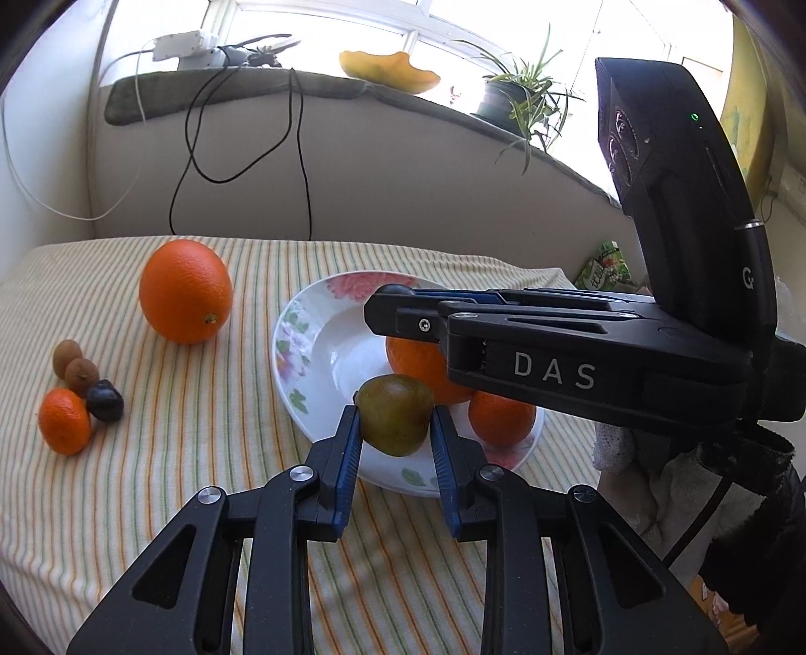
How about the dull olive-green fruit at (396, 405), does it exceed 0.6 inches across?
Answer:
Yes
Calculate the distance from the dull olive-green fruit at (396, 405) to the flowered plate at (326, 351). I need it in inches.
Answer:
3.8
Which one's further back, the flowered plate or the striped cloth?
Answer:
flowered plate
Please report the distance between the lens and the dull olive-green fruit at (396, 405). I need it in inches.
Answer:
4.1
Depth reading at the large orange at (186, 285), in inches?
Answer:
5.7
